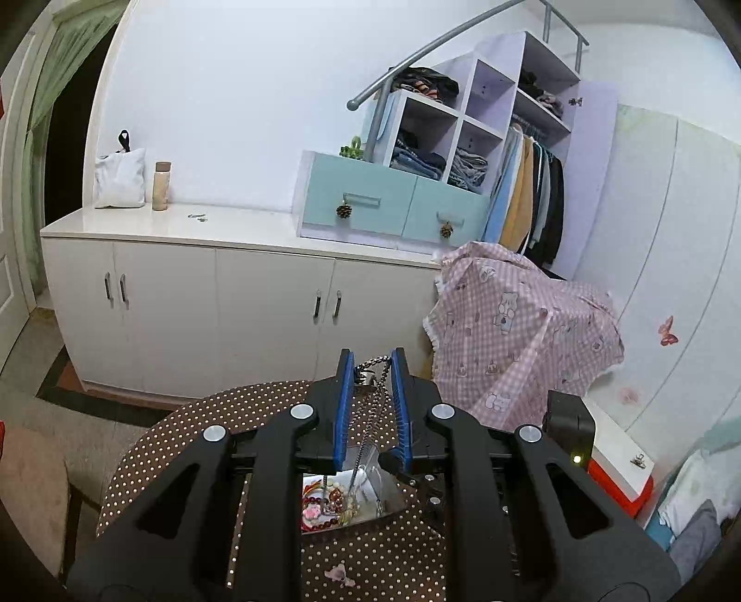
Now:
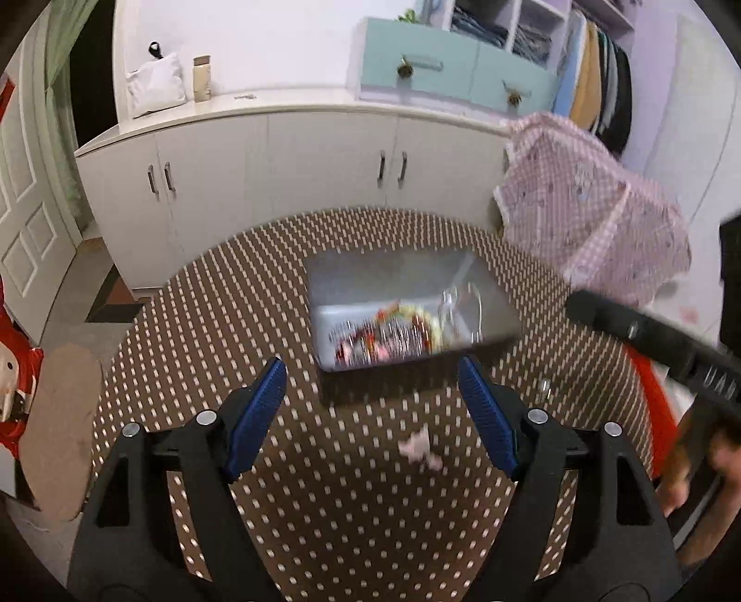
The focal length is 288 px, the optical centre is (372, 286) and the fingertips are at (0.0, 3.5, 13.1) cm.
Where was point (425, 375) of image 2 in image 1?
[342, 531]
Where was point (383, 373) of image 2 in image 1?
[311, 533]
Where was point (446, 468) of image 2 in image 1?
[358, 585]
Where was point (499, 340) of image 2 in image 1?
[394, 512]
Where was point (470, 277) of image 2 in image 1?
[374, 463]
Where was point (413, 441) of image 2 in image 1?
[334, 570]
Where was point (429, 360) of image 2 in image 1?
[343, 528]
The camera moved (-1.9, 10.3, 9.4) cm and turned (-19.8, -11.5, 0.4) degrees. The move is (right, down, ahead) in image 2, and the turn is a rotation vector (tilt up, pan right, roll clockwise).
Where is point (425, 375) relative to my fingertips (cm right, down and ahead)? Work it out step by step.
In image 1: (342, 531)
Lens distortion: too large to triangulate
Depth ≈ 18.2 cm
Right of the camera ≈ 3.6 cm
Down from the camera ≈ 5.9 cm
From the fingertips = (right, down, depth) − fingertips = (3.6, 5.9, 18.2) − (0.0, 3.5, 13.1) = (3.6, 2.4, 5.1) cm
Is that point where the fingertips would close? no
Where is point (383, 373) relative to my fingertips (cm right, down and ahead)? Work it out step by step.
In image 1: (311, 533)
Lens distortion: too large to triangulate
Depth ≈ 16.4 cm
Right of the camera ≈ 0.7 cm
Down from the camera ≈ 5.1 cm
From the fingertips = (right, down, depth) − fingertips = (0.7, 5.1, 16.4) − (0.0, 3.5, 13.1) = (0.7, 1.6, 3.3) cm
Is that point where the fingertips would close? no
